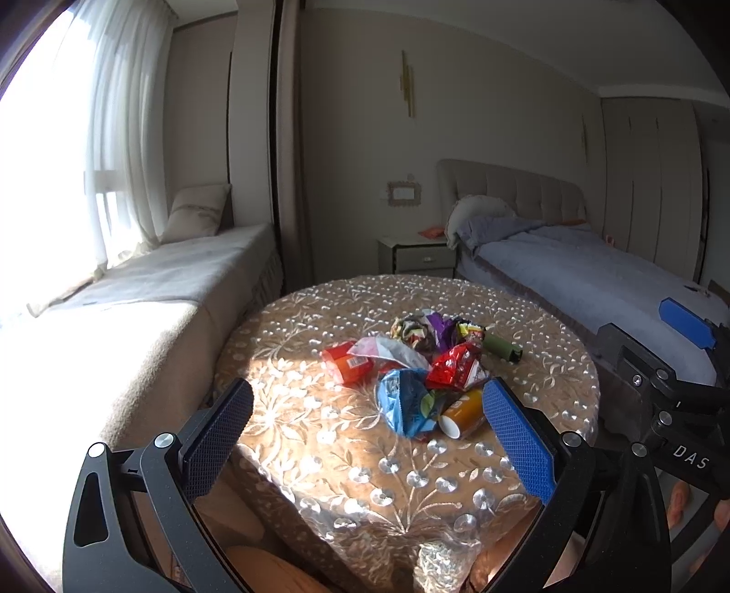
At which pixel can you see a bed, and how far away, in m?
[593,273], 1.053 m

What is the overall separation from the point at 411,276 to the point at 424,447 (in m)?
0.649

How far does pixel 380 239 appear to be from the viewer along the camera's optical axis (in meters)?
2.086

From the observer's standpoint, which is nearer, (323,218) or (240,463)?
(240,463)

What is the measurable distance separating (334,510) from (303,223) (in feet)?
5.515

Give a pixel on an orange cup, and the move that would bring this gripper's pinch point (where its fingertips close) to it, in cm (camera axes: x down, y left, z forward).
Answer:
(463, 413), offset (9.4, -11.7, 17.6)

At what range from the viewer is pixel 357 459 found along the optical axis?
0.293 meters

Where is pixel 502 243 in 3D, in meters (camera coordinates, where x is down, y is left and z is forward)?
(-0.391, -0.855, 1.584)

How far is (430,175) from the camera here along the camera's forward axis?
203.1 cm

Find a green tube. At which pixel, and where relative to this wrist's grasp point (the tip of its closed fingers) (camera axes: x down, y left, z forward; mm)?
(502, 347), offset (41, -246, 331)

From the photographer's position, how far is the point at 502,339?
48.0 cm

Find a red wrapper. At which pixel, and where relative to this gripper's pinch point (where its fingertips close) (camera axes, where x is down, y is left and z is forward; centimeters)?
(458,367), offset (4.1, -11.5, 19.7)

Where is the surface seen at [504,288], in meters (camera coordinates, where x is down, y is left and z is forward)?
(-0.099, -0.778, 1.443)

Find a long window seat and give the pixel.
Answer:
(182,273)

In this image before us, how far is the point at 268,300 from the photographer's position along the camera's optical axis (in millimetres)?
1081

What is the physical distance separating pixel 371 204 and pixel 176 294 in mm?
1773

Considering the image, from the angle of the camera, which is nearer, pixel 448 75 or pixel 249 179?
pixel 249 179

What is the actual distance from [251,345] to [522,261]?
138.1cm

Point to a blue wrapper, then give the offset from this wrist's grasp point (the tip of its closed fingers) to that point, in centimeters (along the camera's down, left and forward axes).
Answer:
(406, 406), offset (8.1, -4.7, 17.7)

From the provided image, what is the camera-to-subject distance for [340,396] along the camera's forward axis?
39.6 cm

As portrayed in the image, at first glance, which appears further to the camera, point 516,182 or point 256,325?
point 516,182

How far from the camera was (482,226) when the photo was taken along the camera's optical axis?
1.722 m

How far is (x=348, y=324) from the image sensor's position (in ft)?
1.987
